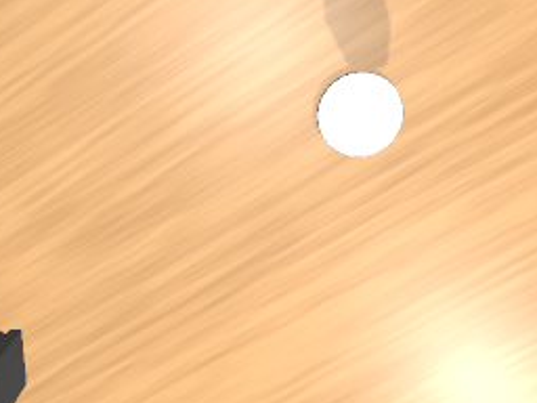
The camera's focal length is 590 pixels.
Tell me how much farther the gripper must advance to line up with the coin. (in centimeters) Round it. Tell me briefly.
About 6 centimetres, forward only.
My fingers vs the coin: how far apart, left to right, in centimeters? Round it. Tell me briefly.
2 centimetres to the right, approximately.
